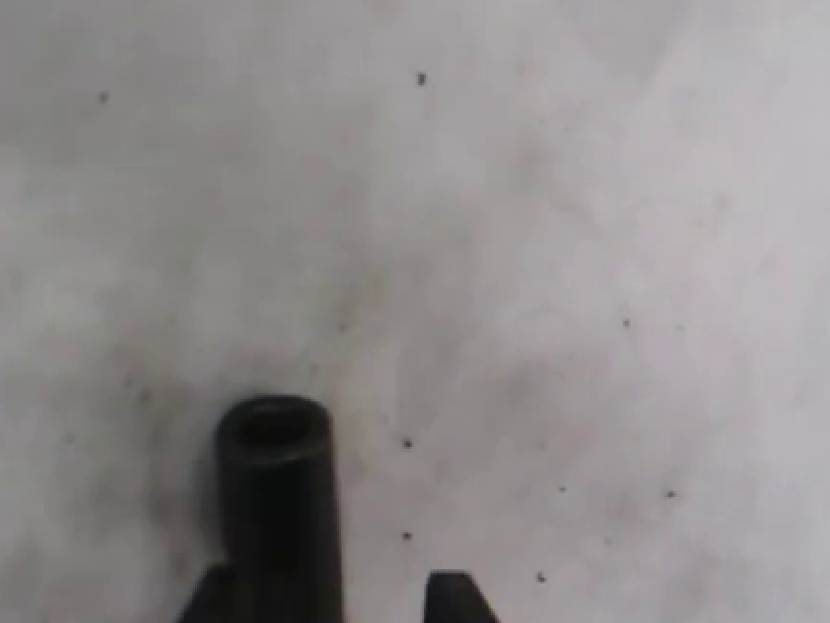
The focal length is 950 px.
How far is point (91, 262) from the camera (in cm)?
12.5
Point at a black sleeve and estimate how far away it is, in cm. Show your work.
Location: (283, 544)
Edge pixels: (228, 560), (340, 552)
Apparent span = sqrt((340 - 228)**2 + (560 - 552)**2) = 112 px
Actual span ~ 1.8 cm
Distance = focal length * actual span / apparent span = 950 * 1.8 / 112 = 15.3 cm
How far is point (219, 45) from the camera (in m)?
0.126
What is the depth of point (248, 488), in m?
0.137
